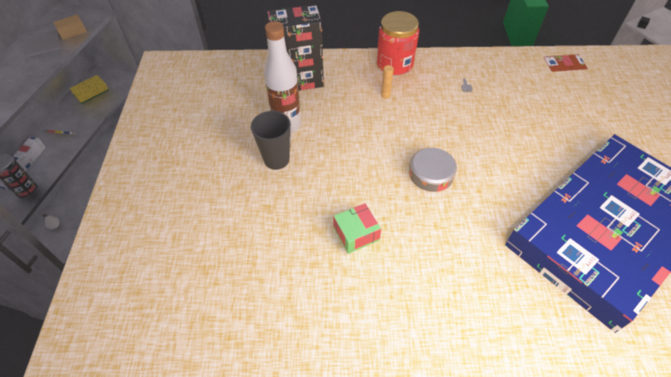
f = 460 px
distance from the cylinder at x=387, y=81 to point x=592, y=286 ... 0.537 metres.
direct distance point x=224, y=280–the can at x=432, y=169 ... 0.414 metres.
the box at x=604, y=233 range from camera ... 0.742 metres.
viewer distance to the card at x=565, y=63 ... 1.070 metres.
depth at the can at x=432, y=169 ... 0.846 metres.
the cylinder at x=387, y=81 depth ... 0.967 metres.
estimated depth of point x=592, y=286 ... 0.688 metres.
depth of point x=224, y=280 ... 0.758 metres.
